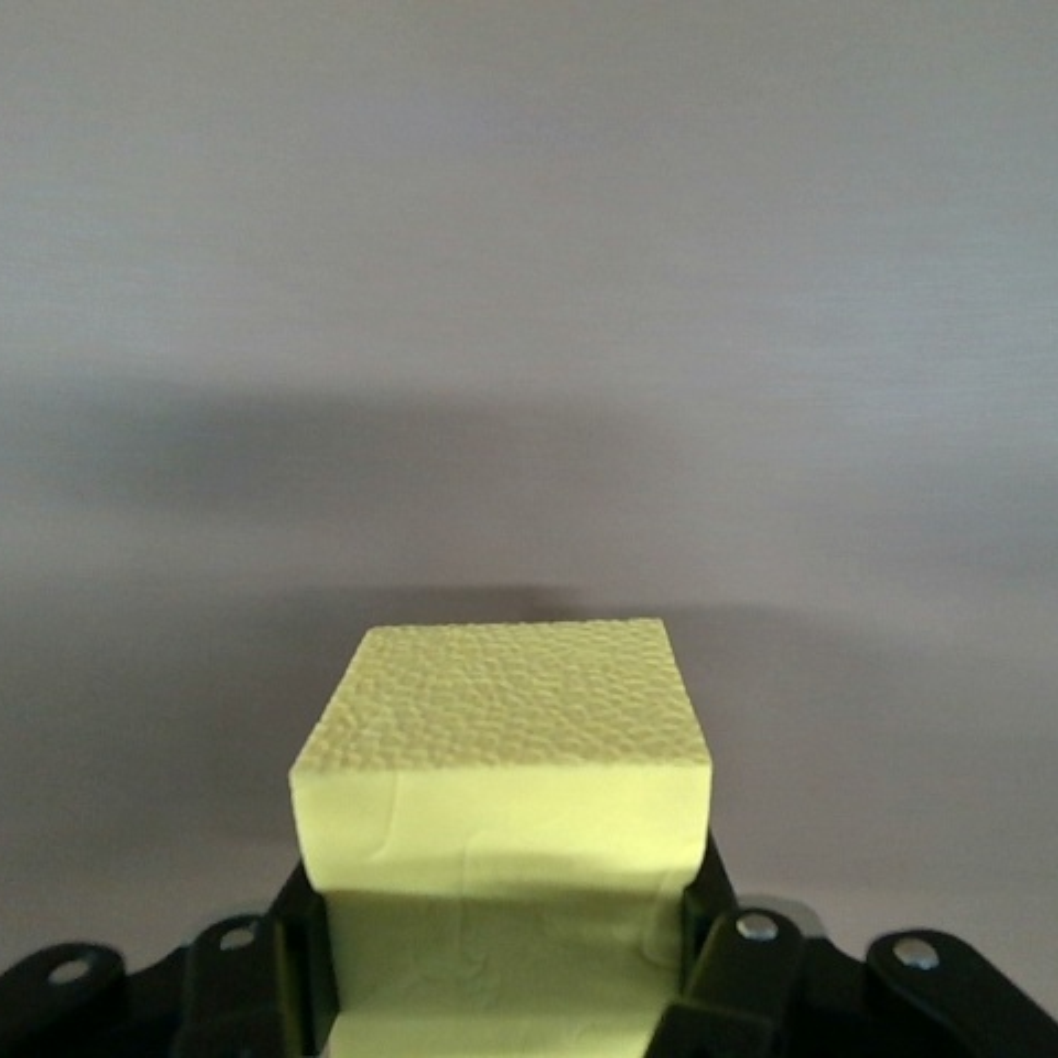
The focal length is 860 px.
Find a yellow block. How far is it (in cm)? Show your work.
Pixel: (503, 781)
Edges: (300, 838), (704, 838)
Span in pixels = 704 - 300 = 404 px
True span ≈ 5.9 cm
Depth = focal length * true span / span in pixels = 860 * 5.9 / 404 = 12.6 cm
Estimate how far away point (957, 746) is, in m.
0.227
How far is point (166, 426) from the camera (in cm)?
22.1
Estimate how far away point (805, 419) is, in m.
0.215
